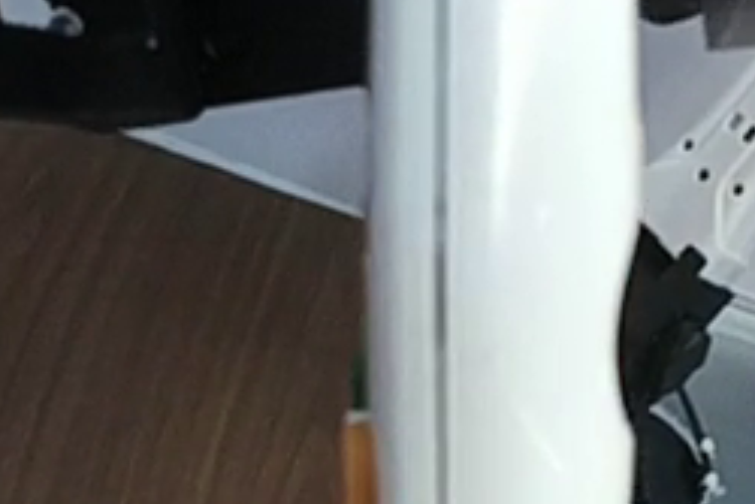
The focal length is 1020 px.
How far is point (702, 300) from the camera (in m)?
0.483
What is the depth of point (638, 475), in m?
0.570
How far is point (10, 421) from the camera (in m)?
0.418
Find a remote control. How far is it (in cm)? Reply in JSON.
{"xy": [502, 182], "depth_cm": 5.8}
